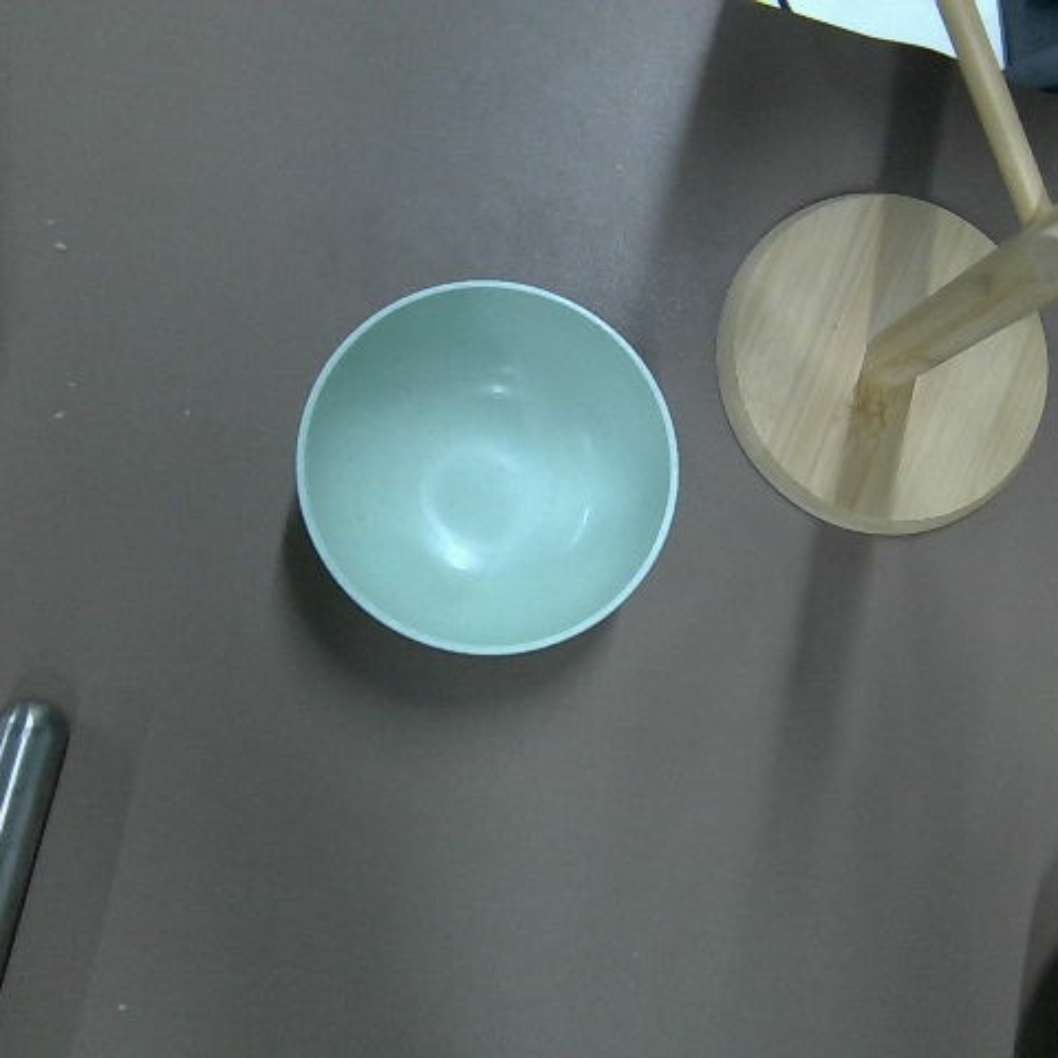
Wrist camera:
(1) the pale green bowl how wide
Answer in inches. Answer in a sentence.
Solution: The width of the pale green bowl is 5.2 inches.
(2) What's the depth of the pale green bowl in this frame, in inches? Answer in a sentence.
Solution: Relative to the camera, the pale green bowl sits at a depth of 16.1 inches.
